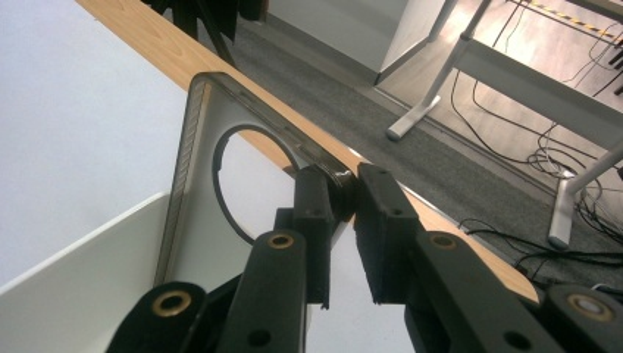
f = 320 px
Kindly provide the distance between the spot at <80, 187> and the spot at <406, 212>.
a: 1.21 m
b: 0.28 m
c: 0.45 m
d: 0.74 m
Answer:
b
Kindly provide the distance between the spot at <529, 68> and the spot at <569, 262>.
a: 0.38 m
b: 1.59 m
c: 0.78 m
Answer:
c
Kindly provide the distance between the spot at <526, 103> and the spot at <451, 96>.
a: 0.46 m
b: 0.29 m
Answer:
a
Quick one: depth of the spot at <80, 187>?
a: 0.39 m
b: 0.26 m
c: 0.17 m
Answer:
b
